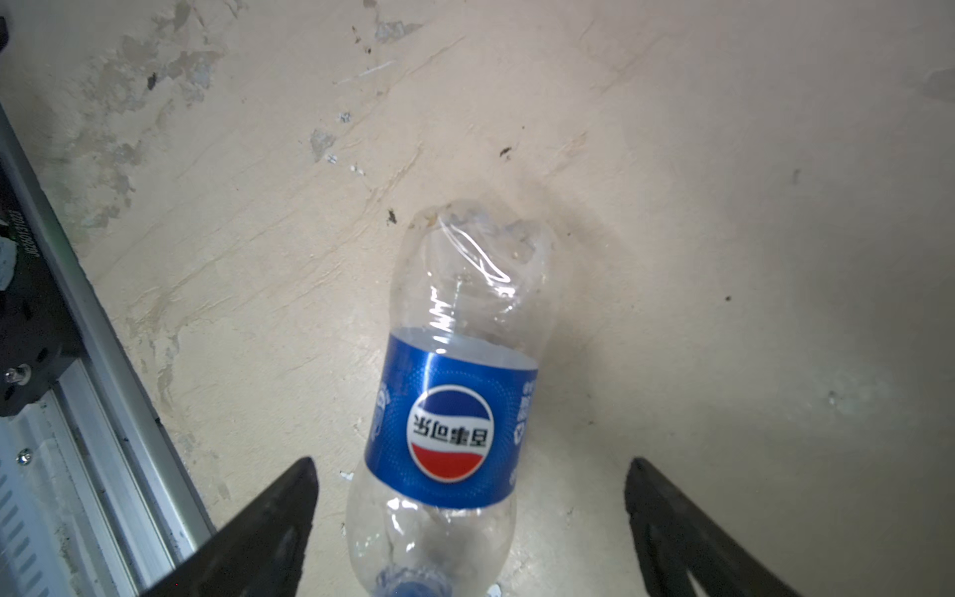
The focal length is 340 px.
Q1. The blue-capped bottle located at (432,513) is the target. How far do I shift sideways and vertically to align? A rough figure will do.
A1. 1 centimeter to the left, then 1 centimeter down.

